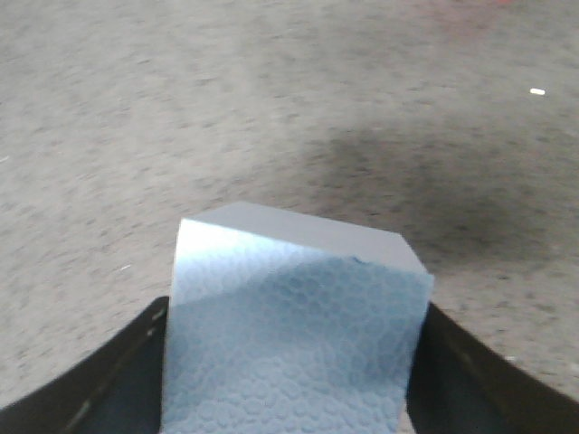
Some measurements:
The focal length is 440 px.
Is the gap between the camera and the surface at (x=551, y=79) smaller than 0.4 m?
yes
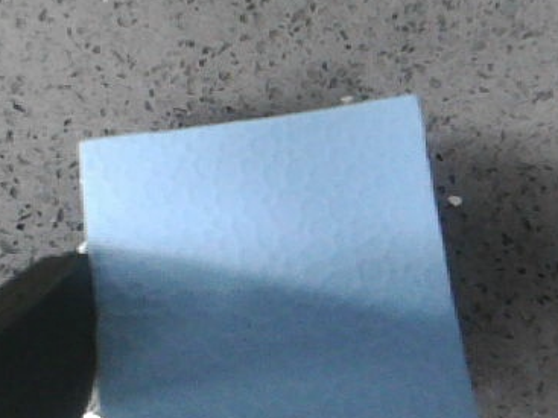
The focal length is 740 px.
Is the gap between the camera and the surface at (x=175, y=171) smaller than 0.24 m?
yes
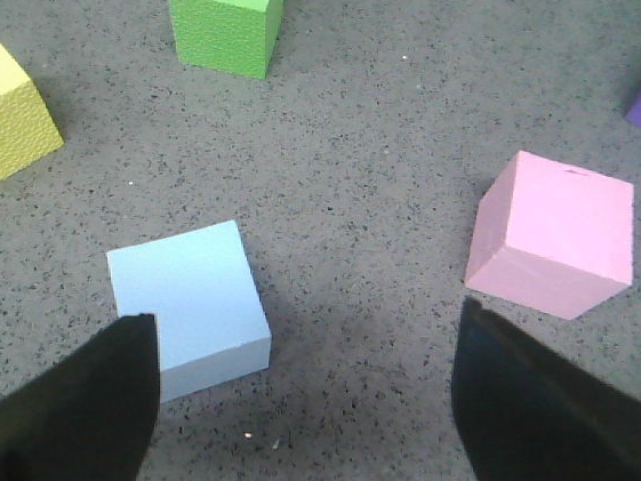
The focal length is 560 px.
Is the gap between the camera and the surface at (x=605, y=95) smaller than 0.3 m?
no
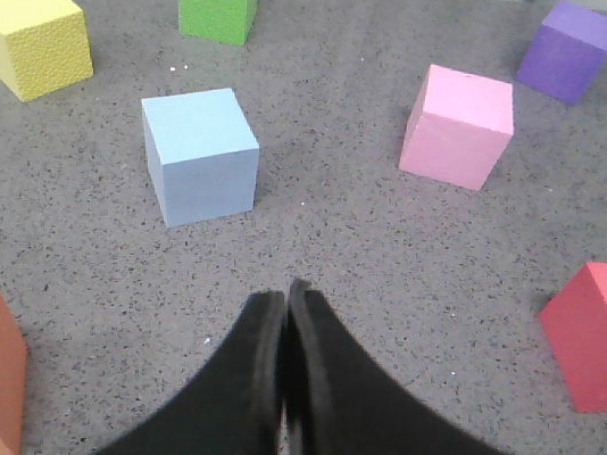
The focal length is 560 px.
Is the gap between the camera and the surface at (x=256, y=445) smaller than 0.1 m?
yes
